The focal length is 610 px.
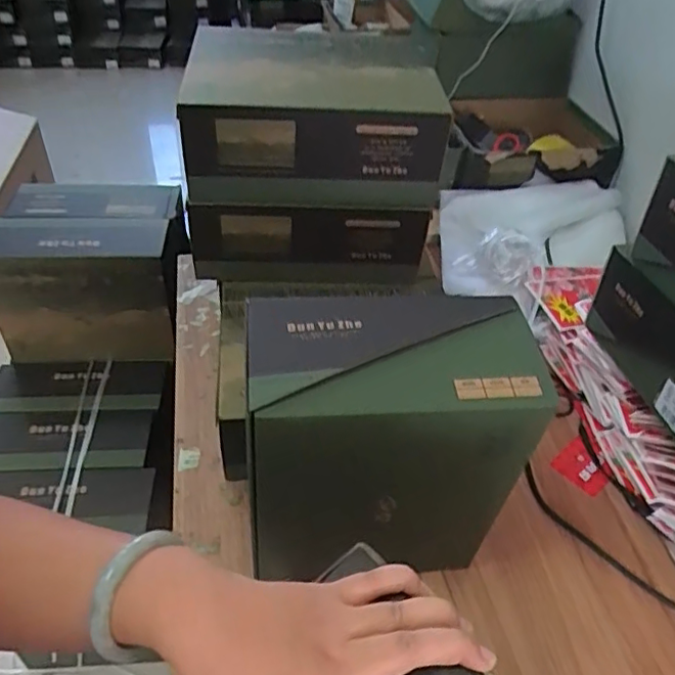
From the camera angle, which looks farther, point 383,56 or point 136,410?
point 136,410

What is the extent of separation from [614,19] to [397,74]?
680 millimetres

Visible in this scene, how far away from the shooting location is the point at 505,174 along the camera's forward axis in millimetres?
1235

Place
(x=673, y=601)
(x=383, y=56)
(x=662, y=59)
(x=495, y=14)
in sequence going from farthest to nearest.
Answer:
(x=495, y=14)
(x=662, y=59)
(x=383, y=56)
(x=673, y=601)

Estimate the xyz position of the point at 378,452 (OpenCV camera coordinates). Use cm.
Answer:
(3.6, 10.0, 52.9)

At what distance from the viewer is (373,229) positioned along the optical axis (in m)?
0.830

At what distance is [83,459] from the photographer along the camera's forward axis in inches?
42.27

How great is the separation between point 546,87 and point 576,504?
1048 millimetres

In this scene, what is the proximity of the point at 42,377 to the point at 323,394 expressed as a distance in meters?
0.932

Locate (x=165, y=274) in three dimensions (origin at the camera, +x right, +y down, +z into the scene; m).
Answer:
(-0.312, -0.114, 1.105)

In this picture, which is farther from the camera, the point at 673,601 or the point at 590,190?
the point at 590,190

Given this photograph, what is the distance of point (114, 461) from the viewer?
3.535 feet

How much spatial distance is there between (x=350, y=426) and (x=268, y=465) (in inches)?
3.10

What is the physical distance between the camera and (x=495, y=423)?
20.03 inches

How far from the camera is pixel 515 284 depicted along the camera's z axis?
1.066 m

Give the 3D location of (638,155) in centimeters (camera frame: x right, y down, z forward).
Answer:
(58.6, -35.3, 118.8)

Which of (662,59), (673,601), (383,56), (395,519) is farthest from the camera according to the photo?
(662,59)

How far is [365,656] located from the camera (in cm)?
31.4

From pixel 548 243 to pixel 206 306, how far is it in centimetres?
66.6

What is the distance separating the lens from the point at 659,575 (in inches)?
29.33

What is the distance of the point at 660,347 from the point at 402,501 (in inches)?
14.06

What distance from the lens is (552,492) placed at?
78.5 cm
